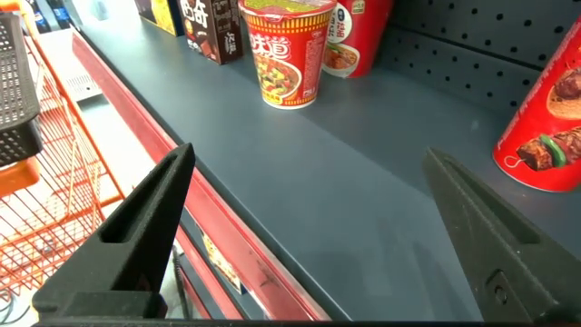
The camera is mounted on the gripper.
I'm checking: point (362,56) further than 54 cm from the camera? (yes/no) No
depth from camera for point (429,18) Approximately 30.6 cm
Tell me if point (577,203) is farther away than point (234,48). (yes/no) No
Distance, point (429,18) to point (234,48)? Approximately 22.8 cm
